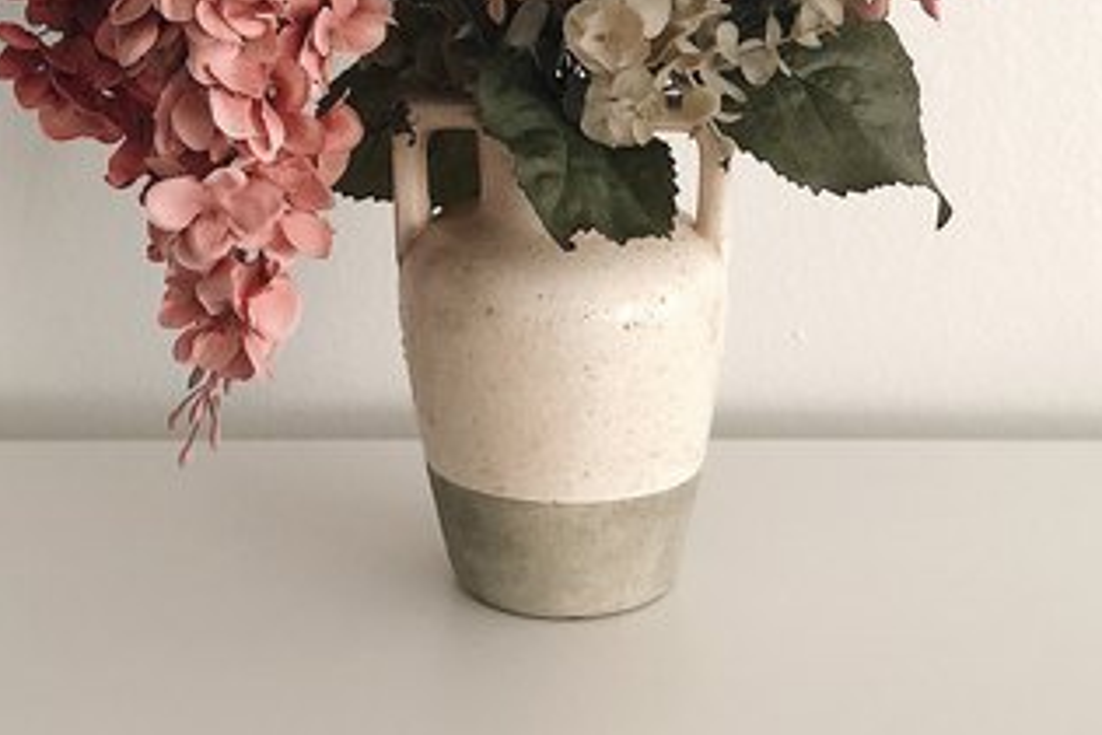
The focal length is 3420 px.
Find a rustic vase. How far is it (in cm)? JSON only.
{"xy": [557, 383], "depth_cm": 141.5}
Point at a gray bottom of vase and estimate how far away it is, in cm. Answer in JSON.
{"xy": [564, 551], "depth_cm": 144.2}
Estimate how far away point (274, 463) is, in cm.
164.9
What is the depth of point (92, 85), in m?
1.412
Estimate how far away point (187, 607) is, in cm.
147.7
